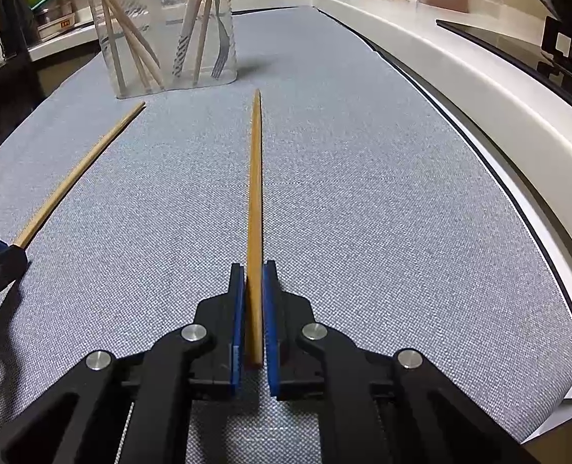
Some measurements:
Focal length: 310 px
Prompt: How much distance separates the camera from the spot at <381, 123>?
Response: 221 millimeters

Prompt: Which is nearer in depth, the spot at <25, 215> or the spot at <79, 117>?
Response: The spot at <25, 215>

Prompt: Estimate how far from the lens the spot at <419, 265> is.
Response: 136 millimeters

